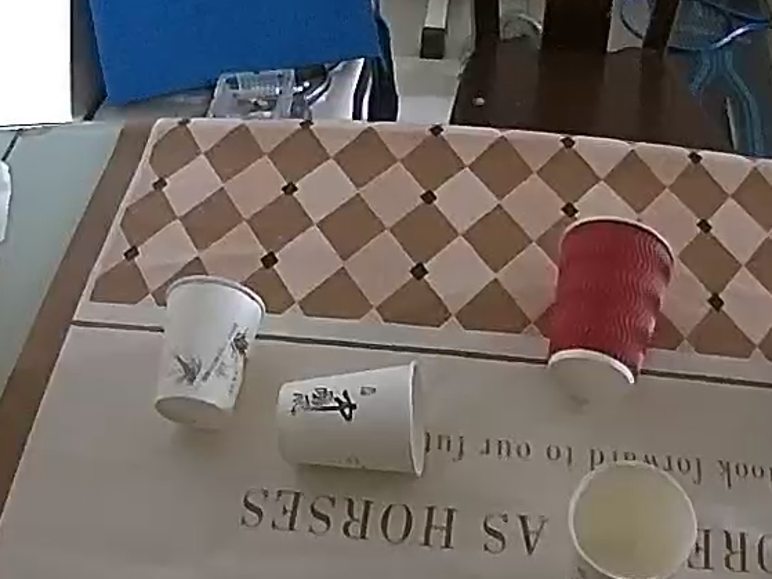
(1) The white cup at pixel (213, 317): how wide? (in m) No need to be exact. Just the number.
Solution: 0.06
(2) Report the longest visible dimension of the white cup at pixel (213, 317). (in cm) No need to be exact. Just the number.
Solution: 10
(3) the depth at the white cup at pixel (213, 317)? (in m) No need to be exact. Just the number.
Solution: 0.58
